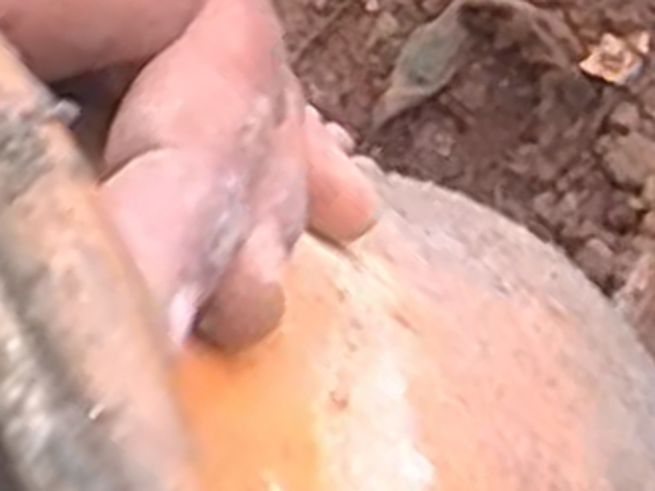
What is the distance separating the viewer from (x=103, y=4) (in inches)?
6.70

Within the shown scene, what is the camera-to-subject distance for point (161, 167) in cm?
16.1

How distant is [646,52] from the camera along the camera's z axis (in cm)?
53.8

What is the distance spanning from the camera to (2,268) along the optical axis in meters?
0.15

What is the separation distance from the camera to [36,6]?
0.17 meters

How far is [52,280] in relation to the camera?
0.15 metres

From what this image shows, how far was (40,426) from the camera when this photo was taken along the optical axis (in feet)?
0.45

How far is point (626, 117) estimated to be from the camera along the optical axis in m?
0.54

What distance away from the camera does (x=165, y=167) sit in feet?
0.53

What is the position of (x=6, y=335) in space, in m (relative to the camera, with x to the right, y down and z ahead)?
(-0.031, 0.009, 0.144)
